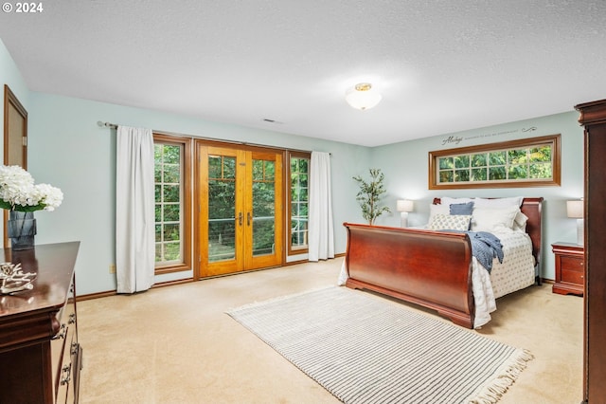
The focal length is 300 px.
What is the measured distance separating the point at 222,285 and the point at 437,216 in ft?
11.2

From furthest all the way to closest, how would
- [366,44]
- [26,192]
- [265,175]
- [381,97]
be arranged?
[265,175], [381,97], [366,44], [26,192]

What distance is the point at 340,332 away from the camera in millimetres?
2711

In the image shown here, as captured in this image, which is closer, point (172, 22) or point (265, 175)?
point (172, 22)

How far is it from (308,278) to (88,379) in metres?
2.98

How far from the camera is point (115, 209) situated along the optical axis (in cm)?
381

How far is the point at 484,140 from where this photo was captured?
4.95 m

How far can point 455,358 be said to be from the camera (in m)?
2.27

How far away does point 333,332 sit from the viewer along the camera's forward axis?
2713 millimetres

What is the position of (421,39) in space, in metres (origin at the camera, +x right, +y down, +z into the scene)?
(0.87, -1.19, 2.22)

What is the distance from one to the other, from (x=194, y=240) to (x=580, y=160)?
5363 mm

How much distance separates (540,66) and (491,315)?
239cm

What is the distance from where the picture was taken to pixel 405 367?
2.15m

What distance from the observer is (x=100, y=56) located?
8.25 feet

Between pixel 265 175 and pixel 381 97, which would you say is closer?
pixel 381 97

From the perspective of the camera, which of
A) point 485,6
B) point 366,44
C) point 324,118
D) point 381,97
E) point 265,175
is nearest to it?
point 485,6

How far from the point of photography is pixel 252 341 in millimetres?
2555

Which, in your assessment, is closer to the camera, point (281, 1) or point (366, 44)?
point (281, 1)

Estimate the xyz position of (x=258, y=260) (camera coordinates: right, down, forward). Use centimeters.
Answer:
(-74, 98, 511)

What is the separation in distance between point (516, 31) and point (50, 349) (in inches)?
117

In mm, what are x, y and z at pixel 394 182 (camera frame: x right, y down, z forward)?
(1890, -402, 6273)

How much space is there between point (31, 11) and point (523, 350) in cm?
418

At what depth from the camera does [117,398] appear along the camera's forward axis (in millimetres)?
1837
